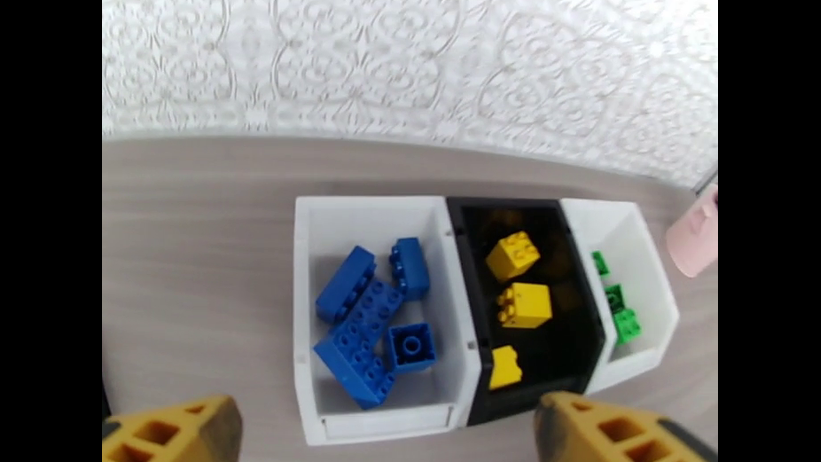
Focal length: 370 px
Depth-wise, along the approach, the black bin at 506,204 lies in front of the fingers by 23.1 cm.
